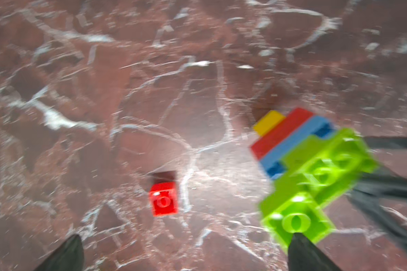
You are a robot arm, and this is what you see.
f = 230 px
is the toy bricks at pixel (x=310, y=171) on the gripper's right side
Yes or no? yes
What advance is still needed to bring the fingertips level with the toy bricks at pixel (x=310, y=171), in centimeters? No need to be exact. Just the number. 7
